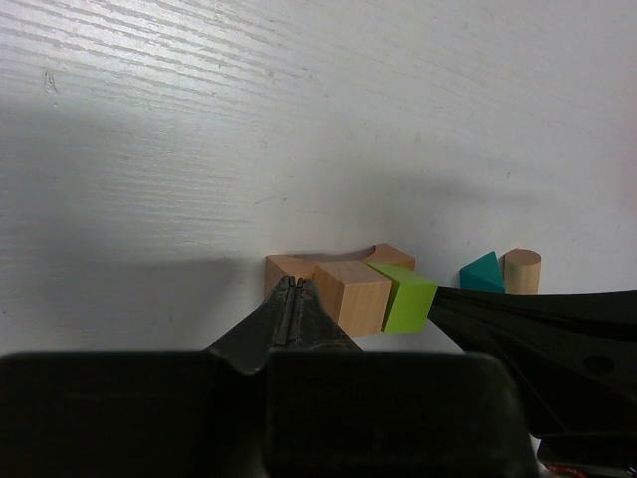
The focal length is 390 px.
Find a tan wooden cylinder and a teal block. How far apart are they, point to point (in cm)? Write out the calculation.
Tan wooden cylinder: at (523, 264), depth ≈ 27.3 cm
Teal block: at (481, 274), depth ≈ 25.9 cm
Difference across the image ≈ 3.6 cm
Depth difference = 27.3 - 25.9 = 1.4 cm
Straight-line distance = √(difference across the image² + depth difference²) = √(3.6² + 1.4²) = 3.9 cm
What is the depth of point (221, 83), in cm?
15.3
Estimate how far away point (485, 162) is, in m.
0.245
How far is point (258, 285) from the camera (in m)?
0.191
